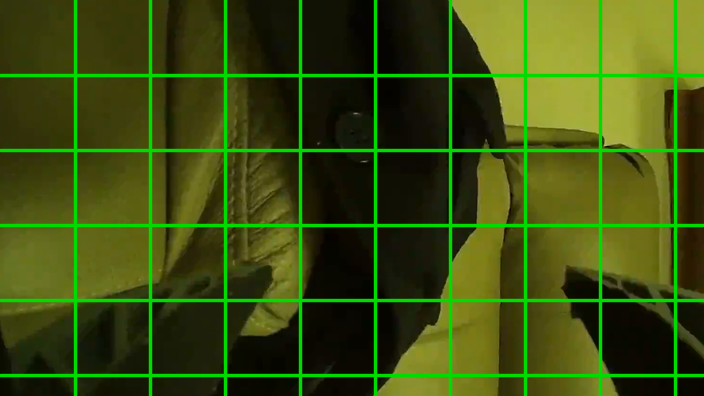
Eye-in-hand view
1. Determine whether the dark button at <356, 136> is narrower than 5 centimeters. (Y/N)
Y
